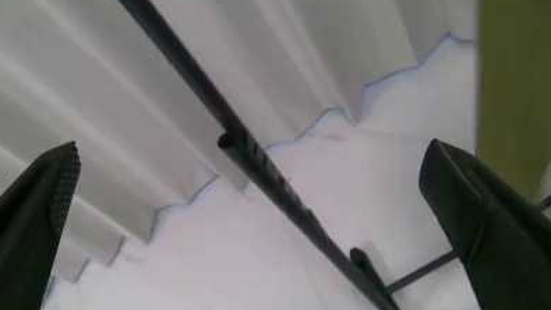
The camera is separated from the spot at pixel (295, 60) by 1.27 metres.
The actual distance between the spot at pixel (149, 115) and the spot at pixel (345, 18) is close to 0.58 metres.
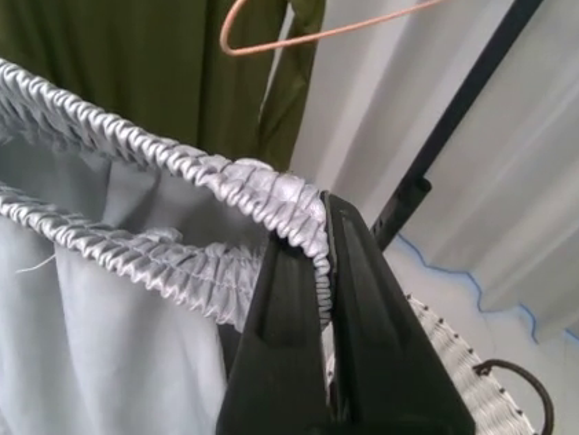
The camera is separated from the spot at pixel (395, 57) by 1.04 metres.
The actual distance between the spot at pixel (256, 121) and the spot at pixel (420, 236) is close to 0.86 metres.
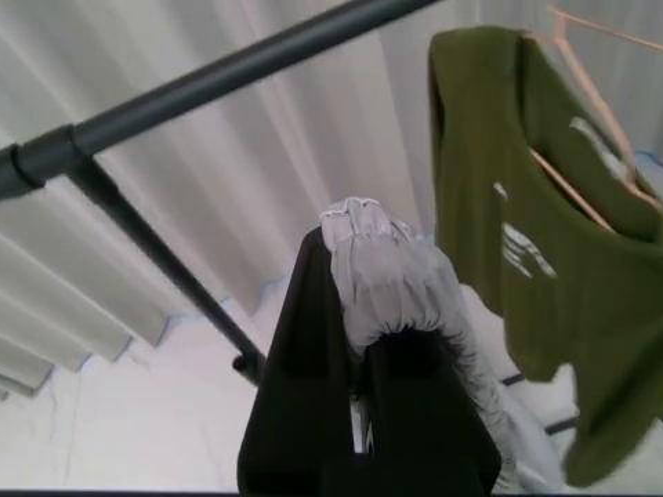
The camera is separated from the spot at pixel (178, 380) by 1.45 metres.
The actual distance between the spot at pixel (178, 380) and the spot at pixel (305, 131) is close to 0.92 metres.
